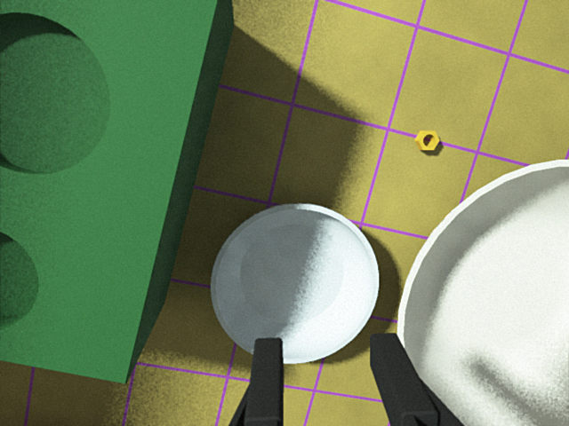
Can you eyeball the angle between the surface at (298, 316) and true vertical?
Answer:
90°
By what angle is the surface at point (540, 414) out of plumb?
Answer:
36°
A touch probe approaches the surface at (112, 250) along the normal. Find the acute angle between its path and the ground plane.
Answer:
90°
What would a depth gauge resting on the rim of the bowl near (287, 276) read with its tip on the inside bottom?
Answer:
1.6cm
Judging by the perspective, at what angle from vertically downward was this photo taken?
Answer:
13°
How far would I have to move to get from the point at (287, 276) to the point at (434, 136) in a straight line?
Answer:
10.3cm
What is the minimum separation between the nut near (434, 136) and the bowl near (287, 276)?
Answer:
5.3cm
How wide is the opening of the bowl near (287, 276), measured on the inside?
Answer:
7.7cm
